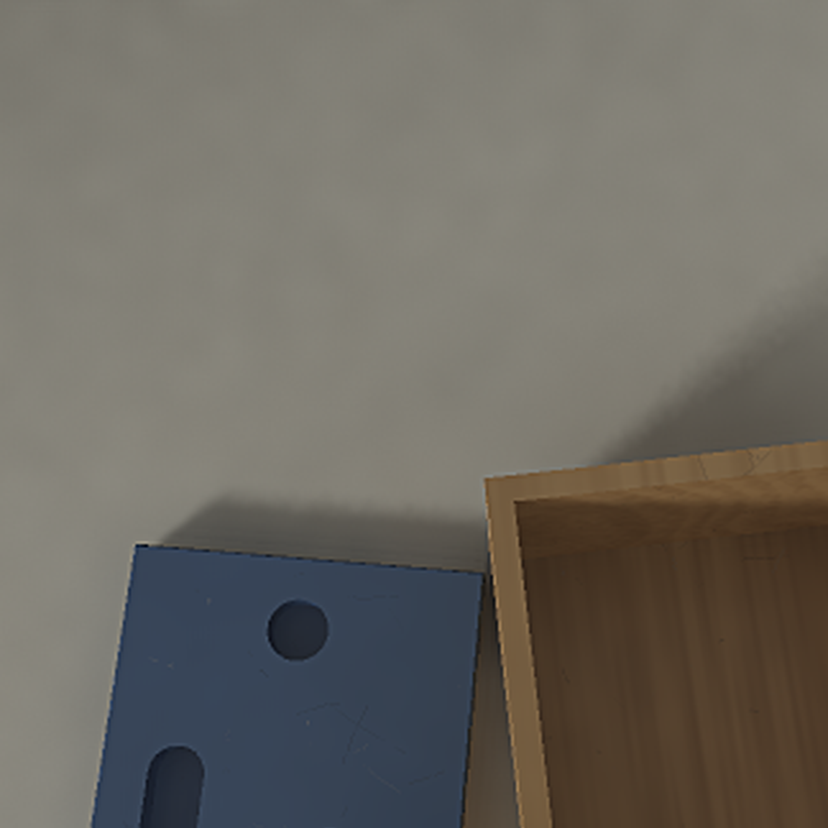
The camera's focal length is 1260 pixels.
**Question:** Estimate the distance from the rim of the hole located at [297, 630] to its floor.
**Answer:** 8 mm

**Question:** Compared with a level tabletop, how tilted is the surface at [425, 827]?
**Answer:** 0 deg

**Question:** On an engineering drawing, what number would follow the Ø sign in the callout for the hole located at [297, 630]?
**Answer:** 14 mm

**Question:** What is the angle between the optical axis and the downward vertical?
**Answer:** 17 deg

